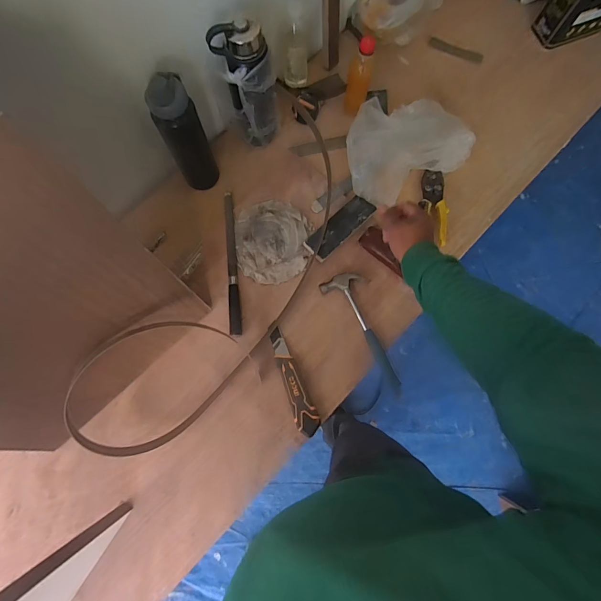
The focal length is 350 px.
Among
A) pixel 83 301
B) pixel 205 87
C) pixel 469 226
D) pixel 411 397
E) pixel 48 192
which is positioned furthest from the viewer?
pixel 411 397

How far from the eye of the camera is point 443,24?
3.029ft

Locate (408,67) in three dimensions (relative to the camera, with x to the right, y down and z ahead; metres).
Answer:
(0.272, -0.587, 0.885)

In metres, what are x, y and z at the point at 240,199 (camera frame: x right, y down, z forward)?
(-0.139, -0.231, 0.808)

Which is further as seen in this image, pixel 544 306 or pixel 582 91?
pixel 544 306

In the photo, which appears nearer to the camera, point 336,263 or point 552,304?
point 336,263

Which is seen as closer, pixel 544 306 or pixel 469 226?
pixel 469 226

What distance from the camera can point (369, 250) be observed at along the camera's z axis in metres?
0.765

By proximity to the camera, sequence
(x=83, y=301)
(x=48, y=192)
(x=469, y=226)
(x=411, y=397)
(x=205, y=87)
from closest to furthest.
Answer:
1. (x=48, y=192)
2. (x=83, y=301)
3. (x=205, y=87)
4. (x=469, y=226)
5. (x=411, y=397)

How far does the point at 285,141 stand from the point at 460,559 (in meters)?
0.848

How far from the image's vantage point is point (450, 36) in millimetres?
925

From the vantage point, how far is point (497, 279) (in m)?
1.413

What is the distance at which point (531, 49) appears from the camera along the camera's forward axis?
0.866 metres

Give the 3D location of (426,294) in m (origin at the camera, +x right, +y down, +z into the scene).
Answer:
(0.178, -0.009, 0.498)

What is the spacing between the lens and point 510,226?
1.424 metres

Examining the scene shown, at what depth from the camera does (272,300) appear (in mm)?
747

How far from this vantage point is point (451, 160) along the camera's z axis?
789 mm

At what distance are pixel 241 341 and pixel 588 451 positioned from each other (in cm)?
59.4

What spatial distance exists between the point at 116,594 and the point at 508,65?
1.414 meters

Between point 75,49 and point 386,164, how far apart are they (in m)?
0.571

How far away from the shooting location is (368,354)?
71.3 cm

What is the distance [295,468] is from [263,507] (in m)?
0.169

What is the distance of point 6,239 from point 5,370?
0.219 m
